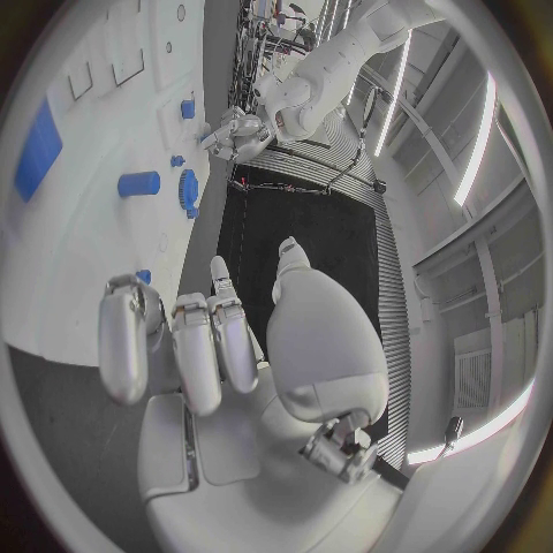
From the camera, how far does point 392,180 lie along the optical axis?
195.1cm

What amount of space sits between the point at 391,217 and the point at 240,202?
1890mm

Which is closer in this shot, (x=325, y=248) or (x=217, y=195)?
(x=217, y=195)

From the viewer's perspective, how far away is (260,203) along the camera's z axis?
1023mm

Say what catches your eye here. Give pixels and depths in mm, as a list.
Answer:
- gear (189, 190): 237 mm

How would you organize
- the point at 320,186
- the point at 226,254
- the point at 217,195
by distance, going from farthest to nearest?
the point at 320,186, the point at 226,254, the point at 217,195

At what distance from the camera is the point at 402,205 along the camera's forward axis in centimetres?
180.2

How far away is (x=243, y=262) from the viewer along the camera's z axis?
0.918 meters

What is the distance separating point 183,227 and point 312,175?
1167 millimetres

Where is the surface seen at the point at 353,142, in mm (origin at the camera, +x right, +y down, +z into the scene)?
(1390, -1832, 2047)

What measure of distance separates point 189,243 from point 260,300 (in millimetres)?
626

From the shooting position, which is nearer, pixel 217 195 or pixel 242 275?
pixel 217 195

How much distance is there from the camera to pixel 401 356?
1.136 meters

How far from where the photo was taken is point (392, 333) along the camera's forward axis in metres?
1.167

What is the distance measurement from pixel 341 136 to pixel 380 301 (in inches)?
86.48

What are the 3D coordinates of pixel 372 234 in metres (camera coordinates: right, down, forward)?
(0.949, -0.317, 1.252)

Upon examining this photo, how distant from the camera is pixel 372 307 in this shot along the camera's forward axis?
108.3 cm

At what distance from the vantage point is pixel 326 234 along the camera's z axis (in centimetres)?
110.2
